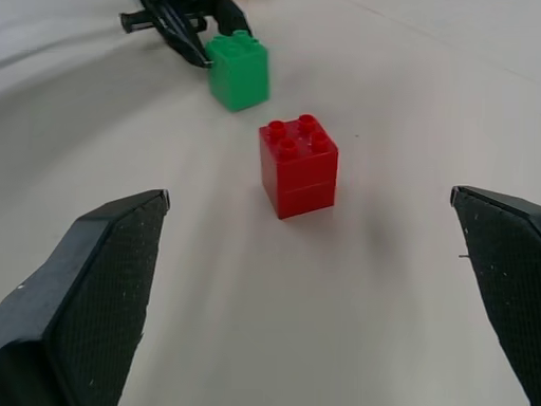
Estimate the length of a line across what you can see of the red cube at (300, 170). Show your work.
True size: about 4.7 cm
Edge pixels: (291, 121), (309, 211)
Apparent size = sqrt((309 - 291)^2 + (211 - 121)^2) = 92 px
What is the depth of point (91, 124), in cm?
27.8
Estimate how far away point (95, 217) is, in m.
0.076
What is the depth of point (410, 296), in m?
0.179
